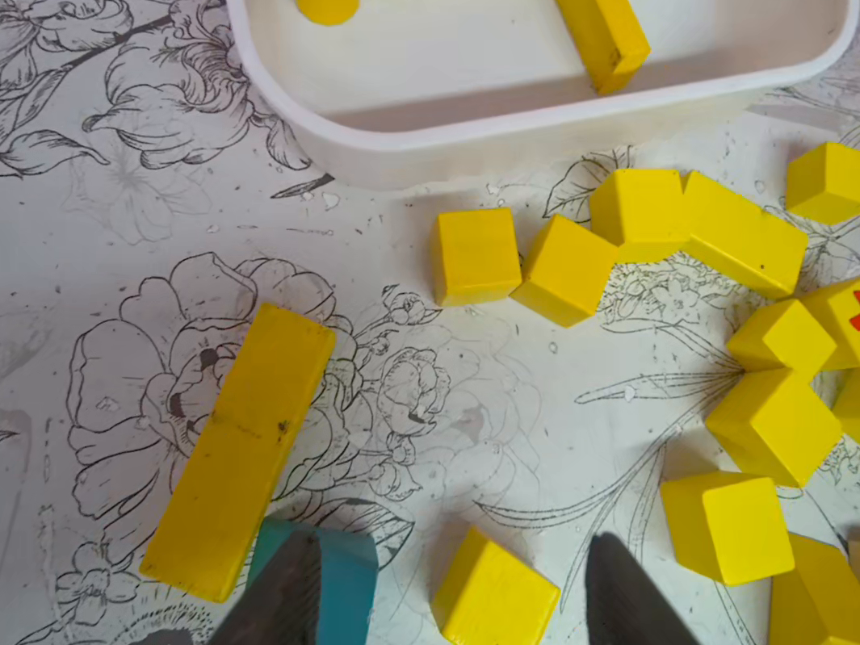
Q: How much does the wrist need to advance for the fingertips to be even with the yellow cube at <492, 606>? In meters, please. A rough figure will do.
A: Projected onto the approach axis, the distance from the fingertips to the yellow cube at <492, 606> comes to 0.05 meters.
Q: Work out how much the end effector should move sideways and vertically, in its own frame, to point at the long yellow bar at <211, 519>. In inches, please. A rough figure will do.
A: To center the long yellow bar at <211, 519> on the tool axis, the gripper moves 3 inches left and 3 inches down.
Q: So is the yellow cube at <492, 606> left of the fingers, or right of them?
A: Aligning the TCP with the yellow cube at <492, 606> requires a shift to the right.
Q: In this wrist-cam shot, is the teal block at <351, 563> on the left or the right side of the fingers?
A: With respect to the fingers, the teal block at <351, 563> is located on the left.
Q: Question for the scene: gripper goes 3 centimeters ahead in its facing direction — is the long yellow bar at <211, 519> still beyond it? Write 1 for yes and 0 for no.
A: 1
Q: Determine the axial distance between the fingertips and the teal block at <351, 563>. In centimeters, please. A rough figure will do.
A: In the gripper's forward direction, the gap from the tips to the teal block at <351, 563> measures 5 centimeters.
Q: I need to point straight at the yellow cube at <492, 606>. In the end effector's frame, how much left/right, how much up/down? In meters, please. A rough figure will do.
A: Aligning the claw with the yellow cube at <492, 606> in the gripper's frame takes 0.01 meters right and 0.08 meters down.
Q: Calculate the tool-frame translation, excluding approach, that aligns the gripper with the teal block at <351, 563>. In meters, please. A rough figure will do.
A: In the gripper's own frame, pointing the fingers straight at the teal block at <351, 563> calls for a shift of 0.03 meters left and 0.07 meters down.
